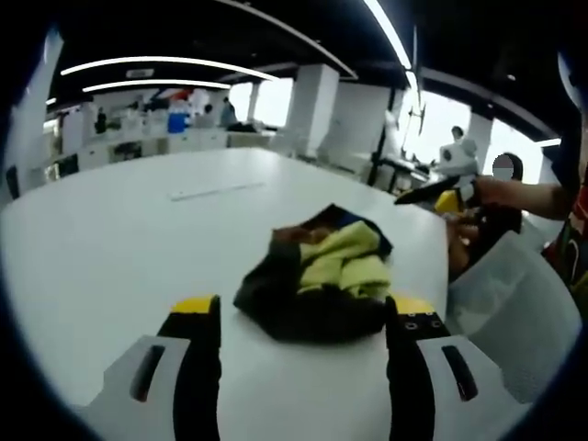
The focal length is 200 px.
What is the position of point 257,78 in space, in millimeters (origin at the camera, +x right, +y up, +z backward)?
(-1367, 4296, -4926)

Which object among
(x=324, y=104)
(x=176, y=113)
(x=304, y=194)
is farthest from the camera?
(x=324, y=104)

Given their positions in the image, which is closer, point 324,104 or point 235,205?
point 235,205

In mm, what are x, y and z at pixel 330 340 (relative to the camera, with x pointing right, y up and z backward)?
(32, -138, -183)

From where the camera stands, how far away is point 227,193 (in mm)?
490

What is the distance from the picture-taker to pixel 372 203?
24.83 inches

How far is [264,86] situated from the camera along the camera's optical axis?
4965 mm

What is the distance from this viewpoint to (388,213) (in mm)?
572

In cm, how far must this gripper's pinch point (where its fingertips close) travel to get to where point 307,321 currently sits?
8.2

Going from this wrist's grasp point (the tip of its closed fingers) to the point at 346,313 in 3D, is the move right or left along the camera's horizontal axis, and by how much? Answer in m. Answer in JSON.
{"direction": "right", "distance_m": 0.051}

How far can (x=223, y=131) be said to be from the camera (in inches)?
91.10

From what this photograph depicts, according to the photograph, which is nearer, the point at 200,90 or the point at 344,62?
the point at 344,62

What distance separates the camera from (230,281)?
23.5 cm

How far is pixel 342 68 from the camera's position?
3.646 meters

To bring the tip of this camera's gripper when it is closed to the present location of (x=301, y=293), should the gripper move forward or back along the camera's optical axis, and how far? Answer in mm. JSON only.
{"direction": "forward", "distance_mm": 83}

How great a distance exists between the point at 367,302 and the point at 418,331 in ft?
0.456

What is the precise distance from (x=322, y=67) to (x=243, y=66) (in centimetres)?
237.9

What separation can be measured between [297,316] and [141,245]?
271mm

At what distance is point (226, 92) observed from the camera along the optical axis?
17.558 ft

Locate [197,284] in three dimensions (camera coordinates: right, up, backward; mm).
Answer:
(-134, -89, -215)

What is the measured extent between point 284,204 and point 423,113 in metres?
1.671

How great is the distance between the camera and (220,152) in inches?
38.98

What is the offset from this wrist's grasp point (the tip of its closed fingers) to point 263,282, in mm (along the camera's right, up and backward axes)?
(-37, -20, -70)

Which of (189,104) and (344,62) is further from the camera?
(189,104)

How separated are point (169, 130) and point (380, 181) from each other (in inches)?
104.27

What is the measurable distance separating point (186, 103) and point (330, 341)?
695.3 cm

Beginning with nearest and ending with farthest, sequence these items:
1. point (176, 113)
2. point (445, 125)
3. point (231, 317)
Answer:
point (231, 317), point (176, 113), point (445, 125)
